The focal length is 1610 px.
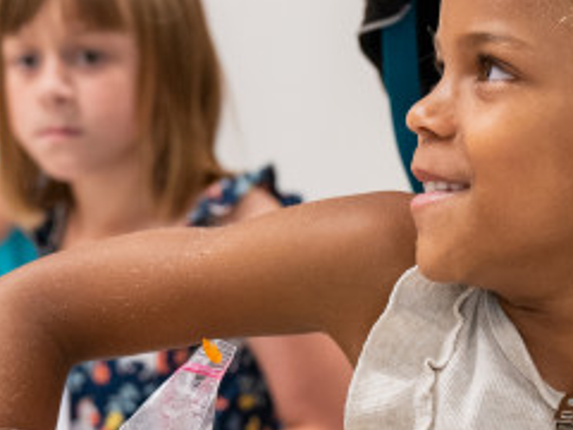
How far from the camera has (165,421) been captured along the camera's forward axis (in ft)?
2.69

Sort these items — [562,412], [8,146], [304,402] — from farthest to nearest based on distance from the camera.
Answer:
[8,146] → [304,402] → [562,412]

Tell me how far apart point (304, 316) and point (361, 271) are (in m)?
0.05

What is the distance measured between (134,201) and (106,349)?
875 millimetres

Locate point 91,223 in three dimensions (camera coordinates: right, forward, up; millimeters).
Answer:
(-224, 1847, -10)

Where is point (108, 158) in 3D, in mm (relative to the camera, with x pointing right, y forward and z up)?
(-196, 1773, 62)

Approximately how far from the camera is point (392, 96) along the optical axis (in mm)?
1305

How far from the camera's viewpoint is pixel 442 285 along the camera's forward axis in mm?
901

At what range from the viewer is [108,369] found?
1.68m

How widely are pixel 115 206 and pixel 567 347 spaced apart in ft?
3.26

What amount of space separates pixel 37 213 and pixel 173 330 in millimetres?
1021

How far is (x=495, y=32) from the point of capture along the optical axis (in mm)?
837

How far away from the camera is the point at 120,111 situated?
174 centimetres

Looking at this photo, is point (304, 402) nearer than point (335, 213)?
No

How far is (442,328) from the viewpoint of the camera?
90cm

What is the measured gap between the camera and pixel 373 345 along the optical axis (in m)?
0.89

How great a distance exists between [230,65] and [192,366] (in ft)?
9.15

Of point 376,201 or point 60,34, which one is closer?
point 376,201

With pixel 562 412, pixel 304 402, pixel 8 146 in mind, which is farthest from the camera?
pixel 8 146

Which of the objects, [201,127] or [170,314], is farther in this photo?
[201,127]

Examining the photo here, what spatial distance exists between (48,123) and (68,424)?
0.32 metres

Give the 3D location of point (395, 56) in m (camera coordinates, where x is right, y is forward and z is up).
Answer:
(0.09, 1.29, 0.13)

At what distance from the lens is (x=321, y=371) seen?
1.59 metres
